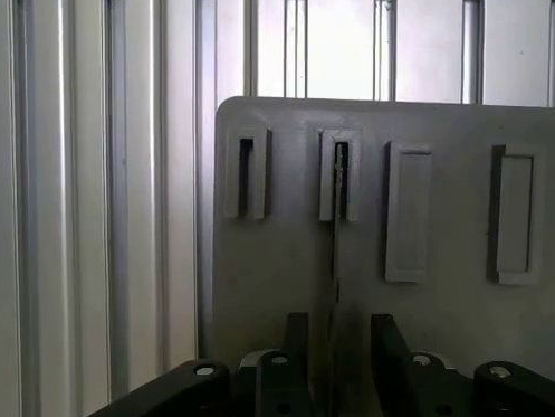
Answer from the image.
what is distance of the spot at pixel (1, 382) to the camera
1: 0.148 metres
2: 0.210 metres
2
I'd like the distance from the camera to the spot at pixel (108, 225).
1: 0.421 metres
2: 0.204 metres
2
Would the spot at pixel (302, 285) be more than 0.1 metres from the camera in this shot?
1: No
2: Yes
2
How far from the camera would you say the spot at pixel (154, 332) is?
1: 0.205 metres
2: 0.377 metres
1
Could you estimate how far the spot at pixel (499, 114) is from the camera?
1: 0.334 metres
2: 0.181 metres
2
